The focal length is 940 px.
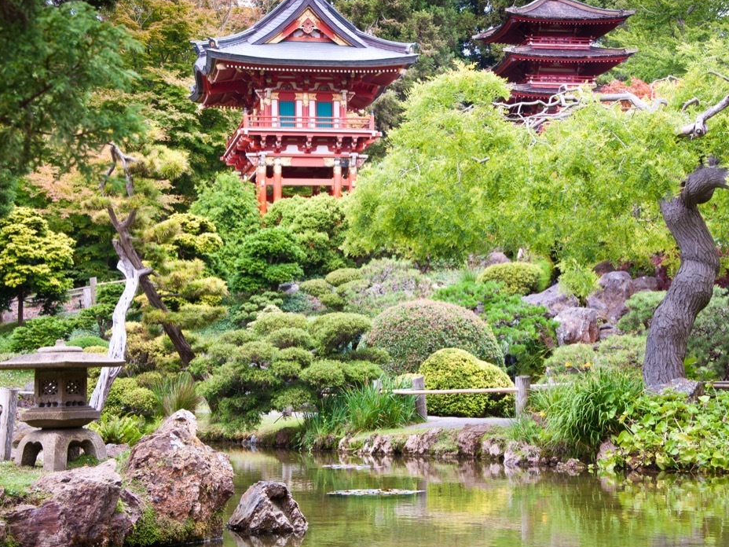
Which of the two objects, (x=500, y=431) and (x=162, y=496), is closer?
(x=162, y=496)

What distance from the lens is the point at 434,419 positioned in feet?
44.6

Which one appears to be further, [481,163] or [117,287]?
[117,287]

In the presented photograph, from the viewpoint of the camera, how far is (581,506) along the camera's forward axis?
7892 mm

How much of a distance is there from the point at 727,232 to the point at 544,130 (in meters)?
2.79

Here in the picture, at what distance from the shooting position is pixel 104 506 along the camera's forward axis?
246 inches

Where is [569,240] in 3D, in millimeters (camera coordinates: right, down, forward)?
(2473, -402, 11209)

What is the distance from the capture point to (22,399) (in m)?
16.3

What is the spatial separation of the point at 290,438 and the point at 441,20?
2563 cm

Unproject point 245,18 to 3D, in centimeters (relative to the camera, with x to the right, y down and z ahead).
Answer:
(-429, -920, 3385)

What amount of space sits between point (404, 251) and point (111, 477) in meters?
16.4

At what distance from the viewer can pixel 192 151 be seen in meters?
28.4

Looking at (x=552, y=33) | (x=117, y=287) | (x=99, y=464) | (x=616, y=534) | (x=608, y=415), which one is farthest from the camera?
(x=552, y=33)

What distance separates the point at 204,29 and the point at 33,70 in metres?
27.1

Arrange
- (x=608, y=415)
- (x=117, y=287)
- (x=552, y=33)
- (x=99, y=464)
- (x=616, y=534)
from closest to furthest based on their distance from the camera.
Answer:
(x=616, y=534)
(x=99, y=464)
(x=608, y=415)
(x=117, y=287)
(x=552, y=33)

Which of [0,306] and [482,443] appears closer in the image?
[482,443]

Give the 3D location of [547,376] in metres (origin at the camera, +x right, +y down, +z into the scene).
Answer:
(2.55, 1.43, 13.01)

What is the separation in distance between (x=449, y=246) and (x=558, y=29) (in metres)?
16.4

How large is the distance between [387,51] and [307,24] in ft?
8.12

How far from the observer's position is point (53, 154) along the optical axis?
16.9 ft

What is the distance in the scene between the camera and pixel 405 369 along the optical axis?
14724 mm

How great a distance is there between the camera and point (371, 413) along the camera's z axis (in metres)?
13.1

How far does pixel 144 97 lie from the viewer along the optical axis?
2624 cm
